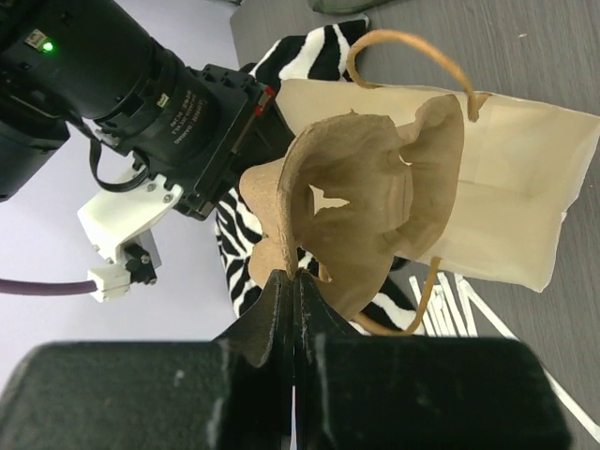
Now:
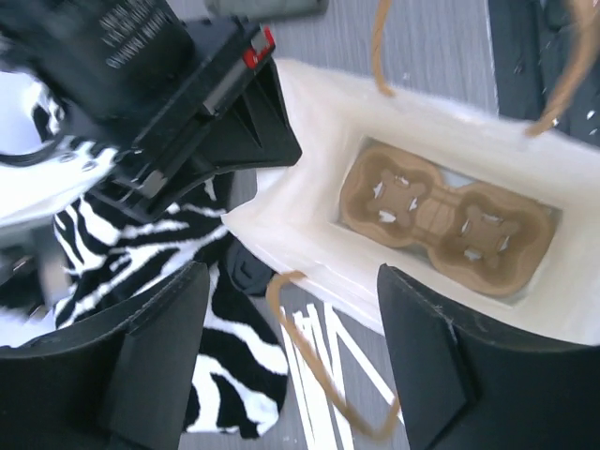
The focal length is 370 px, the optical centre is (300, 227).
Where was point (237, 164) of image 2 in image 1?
moved
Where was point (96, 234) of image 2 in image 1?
[251, 227]
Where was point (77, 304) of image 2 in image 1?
[246, 282]
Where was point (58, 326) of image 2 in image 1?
[233, 301]
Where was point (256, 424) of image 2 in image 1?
hidden
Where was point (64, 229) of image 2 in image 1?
[226, 223]
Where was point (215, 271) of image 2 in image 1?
hidden
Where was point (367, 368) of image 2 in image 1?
[502, 331]
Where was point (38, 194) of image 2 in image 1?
moved
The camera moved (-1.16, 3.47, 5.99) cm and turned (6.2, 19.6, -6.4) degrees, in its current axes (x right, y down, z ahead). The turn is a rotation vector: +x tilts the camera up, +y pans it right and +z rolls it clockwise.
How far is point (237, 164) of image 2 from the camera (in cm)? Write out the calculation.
Same point in image 1: it moved, so can't triangulate
Depth ≈ 20.1 cm
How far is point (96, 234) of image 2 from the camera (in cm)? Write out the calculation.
Same point in image 1: (251, 227)
Lens distortion: small
Without the rotation = (251, 227) rotated by (-6.2, -19.6, 6.4) degrees = (108, 256)
Shift in y = 256 − 234 = 22 px
Pixels from centre = 256 − 227 = 29 px
Depth = (focal length × move down − pixels from centre × move ahead) ÷ shift = (370 × 3.47 − 29 × 5.99) ÷ 22 = (1283.9 − 173.71) ÷ 22 = 1110.19 ÷ 22 = 50.5 cm
